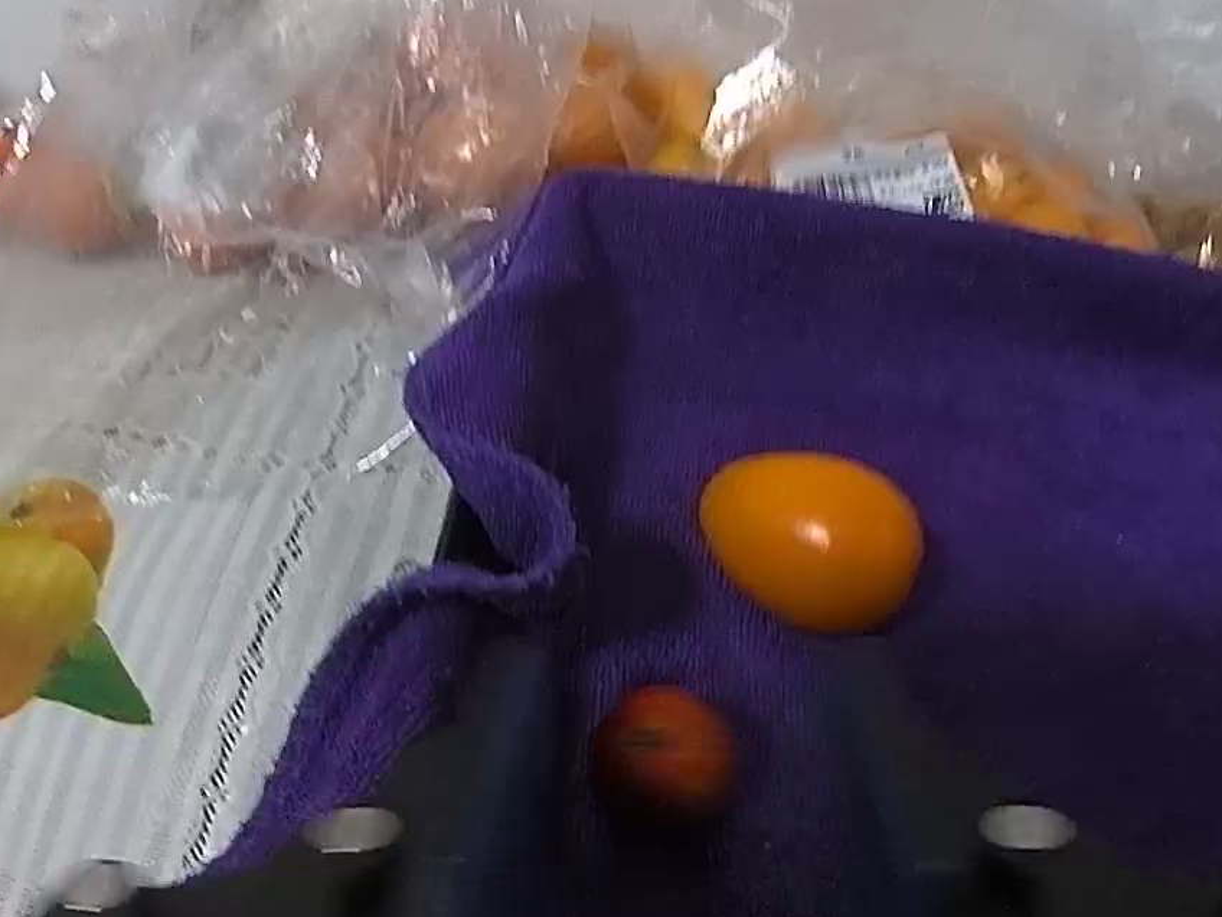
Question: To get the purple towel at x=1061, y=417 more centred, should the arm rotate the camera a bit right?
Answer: yes

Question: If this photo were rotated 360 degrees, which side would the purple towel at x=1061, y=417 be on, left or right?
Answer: right

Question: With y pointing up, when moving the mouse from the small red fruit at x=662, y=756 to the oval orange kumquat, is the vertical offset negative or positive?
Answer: positive

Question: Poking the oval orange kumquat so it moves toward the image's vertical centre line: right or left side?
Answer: right

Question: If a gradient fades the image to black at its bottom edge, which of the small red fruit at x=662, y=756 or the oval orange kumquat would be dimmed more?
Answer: the small red fruit

